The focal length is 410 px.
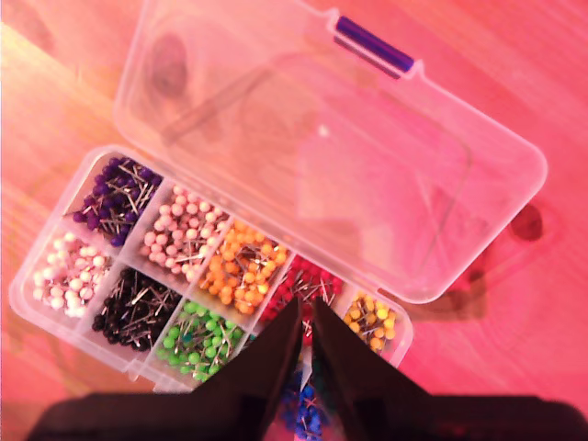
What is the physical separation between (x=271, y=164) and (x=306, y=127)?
20 mm

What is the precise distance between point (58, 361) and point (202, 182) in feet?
0.284

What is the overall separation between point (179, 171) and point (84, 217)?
0.118ft

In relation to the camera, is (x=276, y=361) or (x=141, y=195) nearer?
(x=276, y=361)

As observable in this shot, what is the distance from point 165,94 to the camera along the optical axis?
15.5cm

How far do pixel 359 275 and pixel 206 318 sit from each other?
0.188 feet

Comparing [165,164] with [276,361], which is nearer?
[276,361]

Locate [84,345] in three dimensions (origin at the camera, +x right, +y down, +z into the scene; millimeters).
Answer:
(-74, 42, 143)

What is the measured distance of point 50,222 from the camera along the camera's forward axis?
14.2 centimetres

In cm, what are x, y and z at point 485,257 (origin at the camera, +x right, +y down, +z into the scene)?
(7.3, 1.4, 16.4)

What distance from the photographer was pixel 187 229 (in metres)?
0.150

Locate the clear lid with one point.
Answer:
(322, 156)

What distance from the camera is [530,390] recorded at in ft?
0.545

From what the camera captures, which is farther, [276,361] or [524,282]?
[524,282]

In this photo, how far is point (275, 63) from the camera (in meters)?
0.157

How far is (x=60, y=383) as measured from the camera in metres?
0.156

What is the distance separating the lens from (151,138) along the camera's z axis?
0.151 meters

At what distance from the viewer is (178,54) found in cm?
15.5
